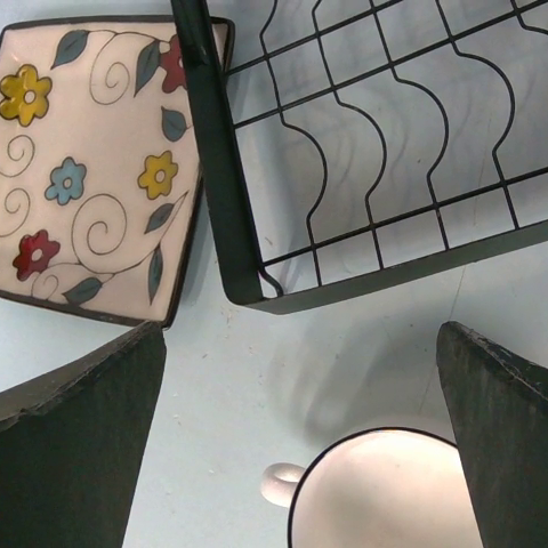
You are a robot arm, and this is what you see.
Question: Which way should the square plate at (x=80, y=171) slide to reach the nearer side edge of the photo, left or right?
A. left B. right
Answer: A. left

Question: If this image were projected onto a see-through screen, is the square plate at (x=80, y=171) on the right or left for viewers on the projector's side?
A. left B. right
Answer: A. left

